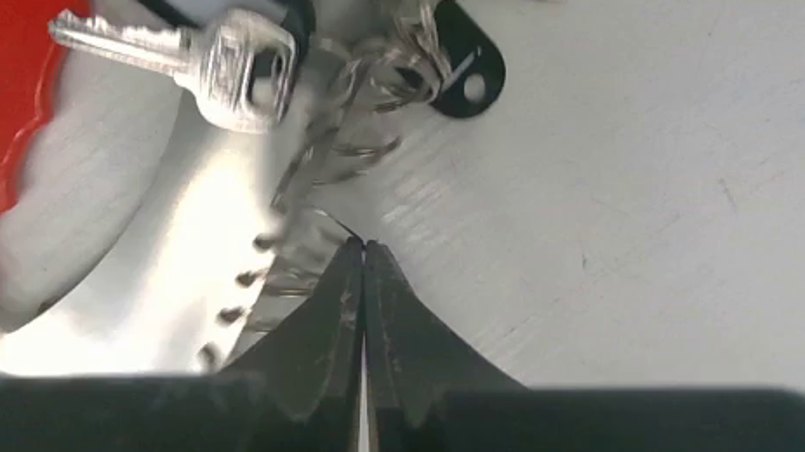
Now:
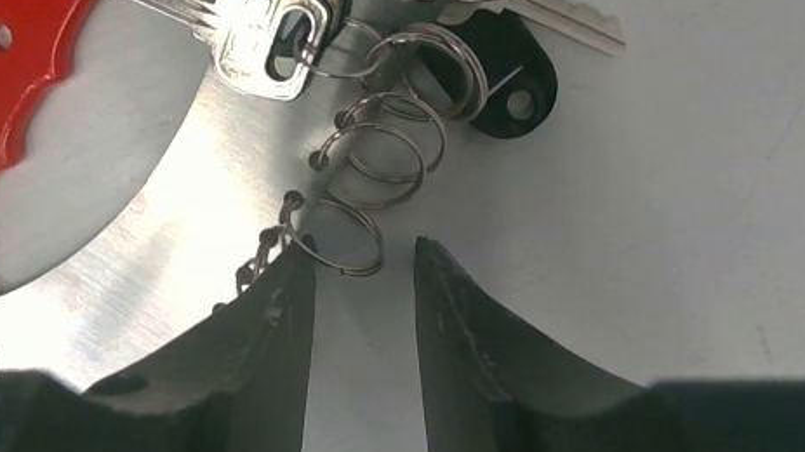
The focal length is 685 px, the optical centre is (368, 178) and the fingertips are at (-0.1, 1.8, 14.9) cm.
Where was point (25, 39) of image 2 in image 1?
[9, 87]
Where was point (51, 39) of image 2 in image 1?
[33, 84]
